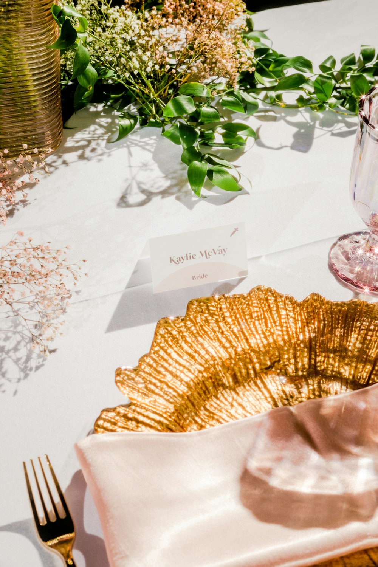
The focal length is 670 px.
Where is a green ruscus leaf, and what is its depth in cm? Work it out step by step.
Pixel: (80, 61)
Edge pixels: (75, 78), (83, 45)
Span in the image = sqrt((83 - 75)^2 + (78 - 45)^2) = 34 px
Physical span ≈ 3.4 cm
Depth = focal length * physical span / span in the image = 670 * 3.4 / 34 = 67.0 cm
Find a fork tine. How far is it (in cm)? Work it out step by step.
Pixel: (40, 493)
Edge pixels: (30, 459), (47, 521)
Span in the image = sqrt((47 - 30)^2 + (521 - 459)^2) = 64 px
Physical span ≈ 4.6 cm
Depth = focal length * physical span / span in the image = 670 * 4.6 / 64 = 48.2 cm
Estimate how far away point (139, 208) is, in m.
0.72
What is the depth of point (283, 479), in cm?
47.6
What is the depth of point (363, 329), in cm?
54.0
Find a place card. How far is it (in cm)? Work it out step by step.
Pixel: (198, 257)
Edge pixels: (152, 267), (246, 246)
Span in the image = sqrt((246 - 152)^2 + (267 - 246)^2) = 96 px
Physical span ≈ 8.8 cm
Depth = focal length * physical span / span in the image = 670 * 8.8 / 96 = 61.4 cm
